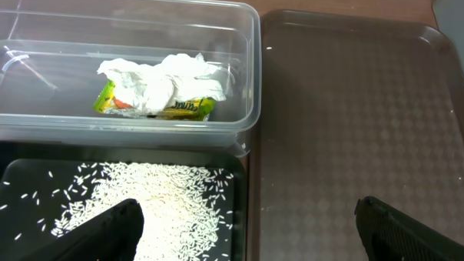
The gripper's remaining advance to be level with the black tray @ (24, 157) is 0.15 m.
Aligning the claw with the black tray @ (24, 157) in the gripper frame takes 0.24 m to the left and 0.08 m down.
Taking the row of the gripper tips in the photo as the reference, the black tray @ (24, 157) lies above it.
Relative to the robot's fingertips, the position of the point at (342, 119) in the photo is higher.
